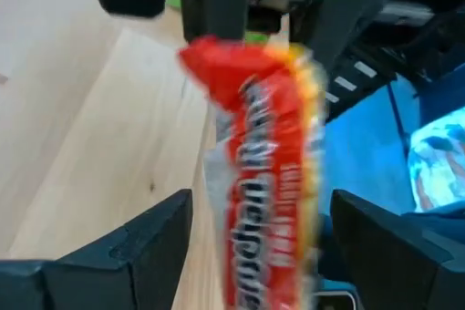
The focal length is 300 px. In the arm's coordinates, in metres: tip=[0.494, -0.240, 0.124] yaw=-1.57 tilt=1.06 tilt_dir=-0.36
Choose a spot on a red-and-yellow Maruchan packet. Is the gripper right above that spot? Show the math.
Red-and-yellow Maruchan packet: pixel (262, 81)
Where the gripper would land: (260, 200)
Error right in the picture ≈ -0.021 m
Error up in the picture ≈ 0.023 m
Picture right, in the arm's axes = (cos(yaw), sin(yaw)) = (cos(-1.57), sin(-1.57)) = (0.001, -1.000)
Picture up, in the arm's axes = (-sin(yaw), cos(yaw)) = (1.000, 0.001)
Move = error right · picture right + error up · picture up = -0.021 · (0.001, -1.000) + 0.023 · (1.000, 0.001) = (0.023, 0.021) m
Target = tip + move = (0.494, -0.240) + (0.023, 0.021) = (0.517, -0.219) m
Distance to move = √(0.023² + 0.021²) = 0.031 m
Lined up (within 0.02 m)? 0.031 ≥ 0.02, so no
